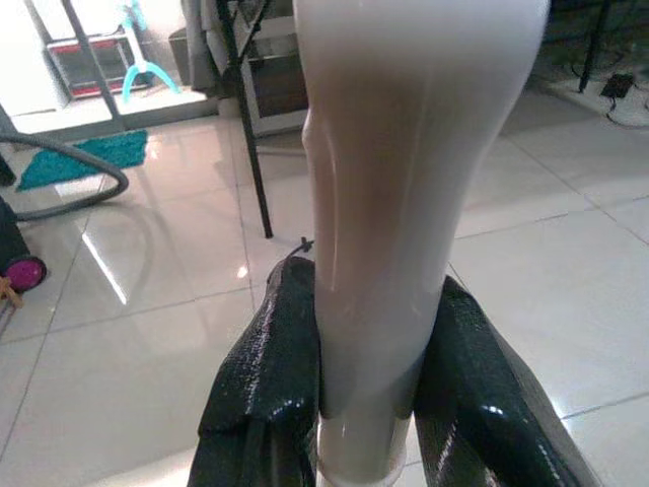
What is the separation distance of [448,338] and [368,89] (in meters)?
0.040

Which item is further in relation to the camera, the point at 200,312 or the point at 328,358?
the point at 200,312

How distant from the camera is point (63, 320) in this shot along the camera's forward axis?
1.037m

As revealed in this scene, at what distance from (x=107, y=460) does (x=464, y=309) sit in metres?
0.920

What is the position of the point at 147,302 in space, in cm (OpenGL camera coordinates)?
(-45.7, -14.8, -104.8)

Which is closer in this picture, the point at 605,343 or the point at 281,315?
the point at 281,315

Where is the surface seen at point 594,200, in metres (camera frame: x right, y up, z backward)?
(0.762, 0.126, -1.171)

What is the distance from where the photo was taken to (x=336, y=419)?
7.7 centimetres

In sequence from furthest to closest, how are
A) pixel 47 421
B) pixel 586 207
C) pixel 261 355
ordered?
pixel 586 207 → pixel 47 421 → pixel 261 355

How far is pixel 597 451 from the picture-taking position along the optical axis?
0.711 m

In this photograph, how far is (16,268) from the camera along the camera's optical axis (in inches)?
43.57

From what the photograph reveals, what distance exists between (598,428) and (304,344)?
2.932ft

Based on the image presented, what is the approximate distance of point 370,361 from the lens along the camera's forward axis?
0.065 meters

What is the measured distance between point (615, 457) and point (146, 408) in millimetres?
870

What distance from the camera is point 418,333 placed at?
2.50 inches

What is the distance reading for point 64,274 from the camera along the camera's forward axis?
116.9 cm

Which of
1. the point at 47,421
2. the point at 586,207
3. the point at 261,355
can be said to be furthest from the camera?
the point at 586,207

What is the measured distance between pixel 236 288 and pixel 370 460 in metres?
0.996

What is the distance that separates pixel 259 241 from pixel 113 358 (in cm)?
46.4

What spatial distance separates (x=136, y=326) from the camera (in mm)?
994

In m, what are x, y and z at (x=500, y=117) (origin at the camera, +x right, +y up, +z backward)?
(0.026, 0.019, -0.062)

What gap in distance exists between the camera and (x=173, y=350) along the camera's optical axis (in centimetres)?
92.9
